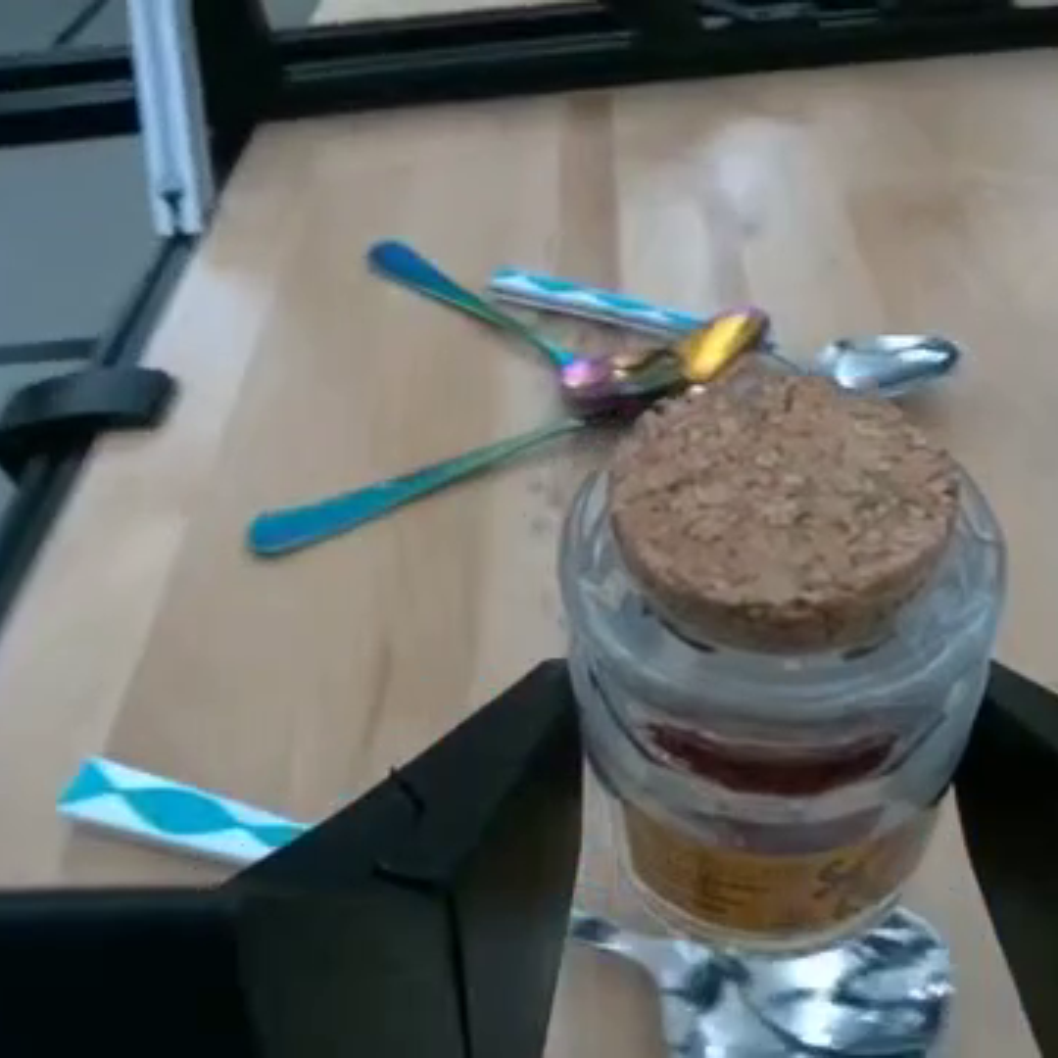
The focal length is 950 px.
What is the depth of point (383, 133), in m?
0.470
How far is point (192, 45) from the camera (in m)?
0.425
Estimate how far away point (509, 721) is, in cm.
8.6
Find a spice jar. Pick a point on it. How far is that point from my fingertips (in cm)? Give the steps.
Where the fingertips would meet: at (765, 696), depth ≈ 10.9 cm
Spice jar: at (780, 533), depth ≈ 7.6 cm
Forward = object depth − fingertip depth = 7.6 − 10.9 = -3.3 cm
Right of the fingertips ≈ -0.2 cm
Down from the fingertips ≈ -1.9 cm
Straight-line distance = √(forward² + right² + down²) = √((-3.3)² + (-0.2)² + (-1.9)²) = 3.8 cm
